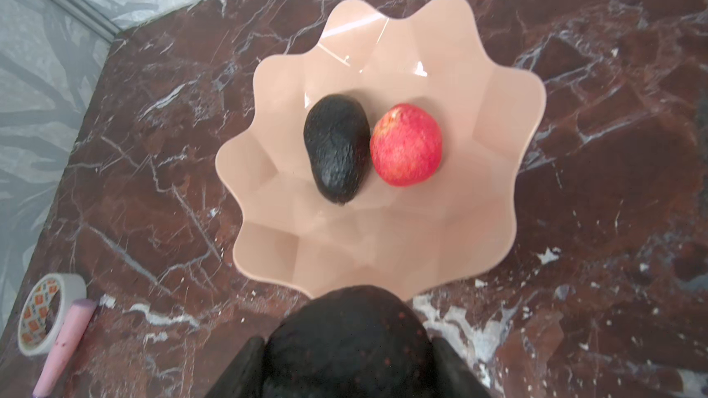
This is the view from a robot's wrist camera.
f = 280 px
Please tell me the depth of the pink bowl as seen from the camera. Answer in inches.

7.3 in

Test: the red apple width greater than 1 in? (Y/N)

Y

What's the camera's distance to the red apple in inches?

8.1 in

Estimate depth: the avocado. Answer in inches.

2.9 in

